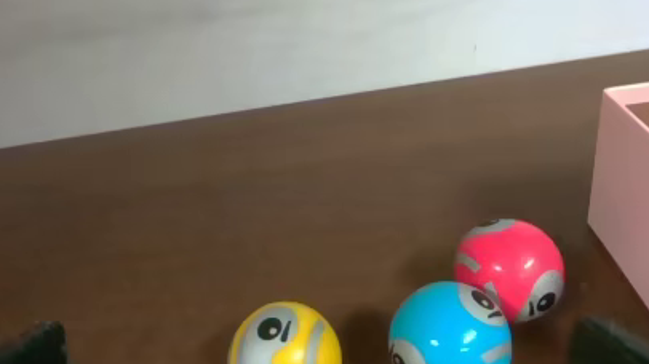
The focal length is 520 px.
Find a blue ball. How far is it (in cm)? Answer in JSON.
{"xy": [448, 344], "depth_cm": 23.3}
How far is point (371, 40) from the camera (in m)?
0.600
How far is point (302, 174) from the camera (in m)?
0.483
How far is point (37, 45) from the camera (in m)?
0.608
